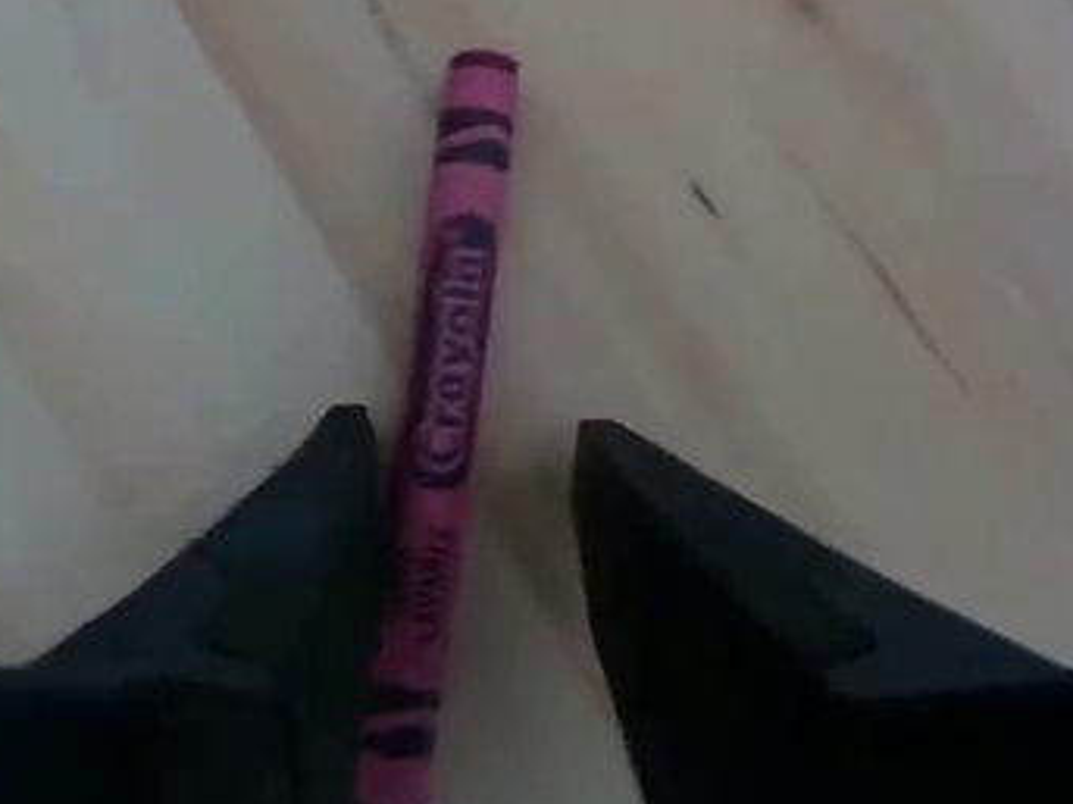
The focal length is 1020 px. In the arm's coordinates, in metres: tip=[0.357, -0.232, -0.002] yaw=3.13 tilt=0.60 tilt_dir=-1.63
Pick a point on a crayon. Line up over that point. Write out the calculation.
Crayon: at (445, 330)
Going straight down, the gripper lands at: (485, 458)
Gap right in the picture ≈ -0.004 m
Gap up in the picture ≈ 0.013 m
Picture right, in the arm's axes = (cos(yaw), sin(yaw)) = (cos(3.13), sin(3.13)) = (-1.000, 0.012)
Picture up, in the arm's axes = (-sin(yaw), cos(yaw)) = (-0.012, -1.000)
Move = gap right × picture right + gap up × picture up = -0.004 × (-1.000, 0.012) + 0.013 × (-0.012, -1.000) = (0.004, -0.013) m
Goal = tip + move = (0.357, -0.232) + (0.004, -0.013) = (0.361, -0.245) m
Length of the move = √(0.004² + (-0.013)²) = 0.014 m
Lined up before the move (within 0.02 m)? 0.014 < 0.02, so yes
